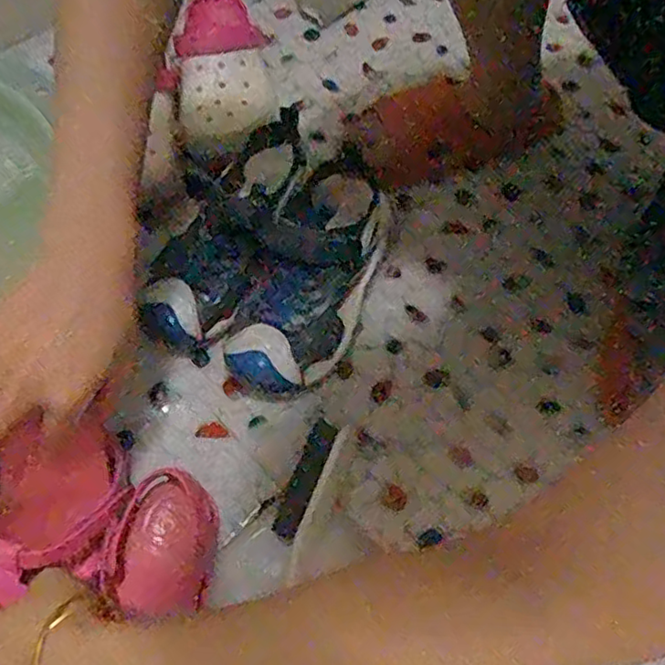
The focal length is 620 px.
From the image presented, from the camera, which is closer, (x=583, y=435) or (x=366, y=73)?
(x=583, y=435)

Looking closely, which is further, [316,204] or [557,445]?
[316,204]

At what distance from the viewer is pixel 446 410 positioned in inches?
20.54

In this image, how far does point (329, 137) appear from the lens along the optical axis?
641 millimetres

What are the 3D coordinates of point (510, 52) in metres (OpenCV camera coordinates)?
(0.161, -0.254, 0.564)

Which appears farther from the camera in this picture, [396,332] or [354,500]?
[396,332]

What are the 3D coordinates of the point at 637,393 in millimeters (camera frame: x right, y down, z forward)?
(236, 47, 481)

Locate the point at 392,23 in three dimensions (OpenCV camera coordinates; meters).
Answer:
(0.069, -0.356, 0.716)

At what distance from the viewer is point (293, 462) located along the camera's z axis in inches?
19.69

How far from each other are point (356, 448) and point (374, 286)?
0.147 metres

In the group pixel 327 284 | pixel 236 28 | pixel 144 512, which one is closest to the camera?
pixel 144 512

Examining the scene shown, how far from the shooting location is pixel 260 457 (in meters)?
0.502

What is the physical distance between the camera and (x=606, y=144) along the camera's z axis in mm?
552

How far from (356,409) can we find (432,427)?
0.065 m

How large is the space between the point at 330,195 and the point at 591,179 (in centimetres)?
23.3

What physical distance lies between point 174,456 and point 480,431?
9.74 inches

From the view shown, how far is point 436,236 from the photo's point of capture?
57.8 centimetres

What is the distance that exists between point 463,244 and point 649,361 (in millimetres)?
186

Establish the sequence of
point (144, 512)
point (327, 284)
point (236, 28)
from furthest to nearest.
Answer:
1. point (236, 28)
2. point (327, 284)
3. point (144, 512)

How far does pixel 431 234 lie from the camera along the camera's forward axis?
1.898 feet

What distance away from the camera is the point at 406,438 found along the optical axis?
51.2 centimetres

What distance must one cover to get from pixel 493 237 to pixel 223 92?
0.954ft

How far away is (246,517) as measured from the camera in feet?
1.571
